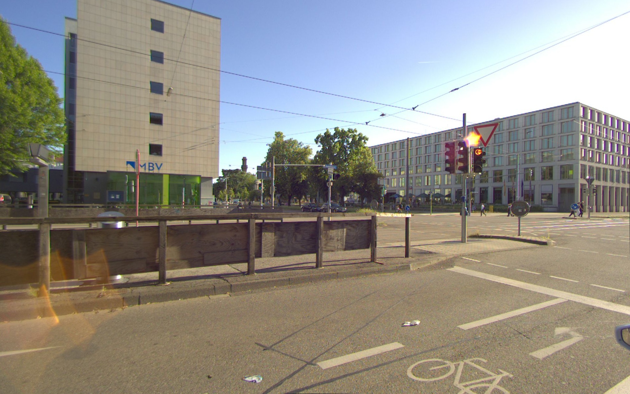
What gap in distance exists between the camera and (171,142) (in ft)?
120

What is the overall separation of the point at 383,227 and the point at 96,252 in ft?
46.7

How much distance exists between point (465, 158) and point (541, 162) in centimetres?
8022

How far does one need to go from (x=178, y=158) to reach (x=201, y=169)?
2.70 m

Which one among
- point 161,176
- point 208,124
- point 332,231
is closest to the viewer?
point 332,231

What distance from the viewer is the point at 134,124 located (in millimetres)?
34687

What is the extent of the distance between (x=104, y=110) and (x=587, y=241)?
39.8m

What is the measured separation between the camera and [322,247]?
6.59 m

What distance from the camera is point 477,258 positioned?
8.14m

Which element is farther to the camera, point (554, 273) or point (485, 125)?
point (485, 125)

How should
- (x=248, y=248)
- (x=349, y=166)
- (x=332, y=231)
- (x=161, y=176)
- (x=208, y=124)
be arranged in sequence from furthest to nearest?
(x=349, y=166)
(x=208, y=124)
(x=161, y=176)
(x=332, y=231)
(x=248, y=248)

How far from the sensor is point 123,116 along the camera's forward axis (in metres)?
34.2

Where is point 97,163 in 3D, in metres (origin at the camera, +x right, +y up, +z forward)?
(-22.51, 3.54, 33.06)

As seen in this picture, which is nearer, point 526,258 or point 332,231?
point 332,231

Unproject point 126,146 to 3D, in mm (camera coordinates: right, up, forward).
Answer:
(-20329, 5435, 34327)

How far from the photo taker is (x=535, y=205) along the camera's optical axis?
68822 mm

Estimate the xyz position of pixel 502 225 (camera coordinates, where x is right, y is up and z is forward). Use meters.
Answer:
(11.16, -1.50, 19.47)

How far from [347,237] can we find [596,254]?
7.65 metres

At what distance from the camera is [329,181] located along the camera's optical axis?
73.3 metres

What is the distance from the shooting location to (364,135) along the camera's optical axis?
6747cm

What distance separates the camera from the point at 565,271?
7.00 metres

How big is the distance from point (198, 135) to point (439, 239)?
33317mm

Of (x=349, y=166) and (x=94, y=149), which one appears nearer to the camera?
(x=94, y=149)
